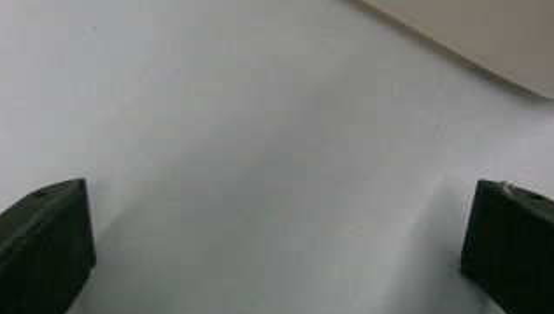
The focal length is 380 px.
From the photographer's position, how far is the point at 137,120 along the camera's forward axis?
112 mm

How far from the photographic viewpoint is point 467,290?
0.098m

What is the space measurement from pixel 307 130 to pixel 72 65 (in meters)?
0.079

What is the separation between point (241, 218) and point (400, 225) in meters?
0.043

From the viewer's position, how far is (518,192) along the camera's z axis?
0.079 metres

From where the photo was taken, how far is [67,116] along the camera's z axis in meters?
0.110

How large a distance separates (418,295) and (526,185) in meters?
0.047

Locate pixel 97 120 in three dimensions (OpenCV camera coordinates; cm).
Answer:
(-5.4, -1.1, 11.0)

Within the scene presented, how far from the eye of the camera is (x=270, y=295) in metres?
0.093

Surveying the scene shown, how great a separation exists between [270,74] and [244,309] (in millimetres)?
72

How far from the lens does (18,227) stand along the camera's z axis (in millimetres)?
58

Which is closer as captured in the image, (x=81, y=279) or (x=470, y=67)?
(x=81, y=279)

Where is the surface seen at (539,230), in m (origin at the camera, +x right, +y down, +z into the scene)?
(0.046, 0.013, 0.071)

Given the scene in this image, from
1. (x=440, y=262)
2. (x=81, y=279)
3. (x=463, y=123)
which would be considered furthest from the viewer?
(x=463, y=123)

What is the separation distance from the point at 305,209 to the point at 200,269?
0.105 feet

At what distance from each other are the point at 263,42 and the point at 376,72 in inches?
1.50

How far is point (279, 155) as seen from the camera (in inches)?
4.34

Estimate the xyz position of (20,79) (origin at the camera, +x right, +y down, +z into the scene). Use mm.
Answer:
(-82, -25, 114)

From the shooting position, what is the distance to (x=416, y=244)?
0.335 feet

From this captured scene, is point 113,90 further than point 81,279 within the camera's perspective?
Yes

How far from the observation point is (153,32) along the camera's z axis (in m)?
0.127

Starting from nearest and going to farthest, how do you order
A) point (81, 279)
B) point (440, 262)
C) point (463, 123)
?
point (81, 279), point (440, 262), point (463, 123)
